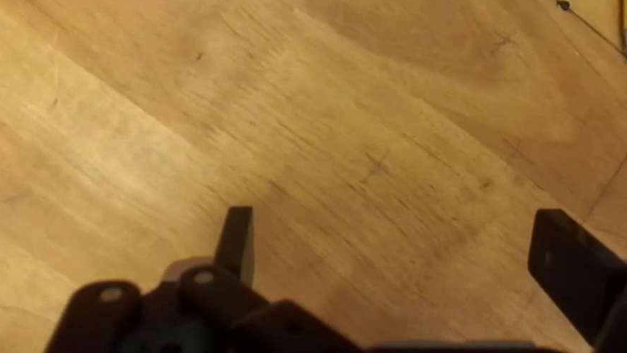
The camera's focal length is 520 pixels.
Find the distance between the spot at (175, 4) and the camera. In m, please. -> 0.220 m
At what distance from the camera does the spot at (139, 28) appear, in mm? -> 219 mm
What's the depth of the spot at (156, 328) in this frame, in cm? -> 11.0 cm
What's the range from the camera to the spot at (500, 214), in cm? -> 24.7 cm
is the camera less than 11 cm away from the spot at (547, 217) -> no
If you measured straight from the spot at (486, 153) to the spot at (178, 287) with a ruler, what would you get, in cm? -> 17.4 cm
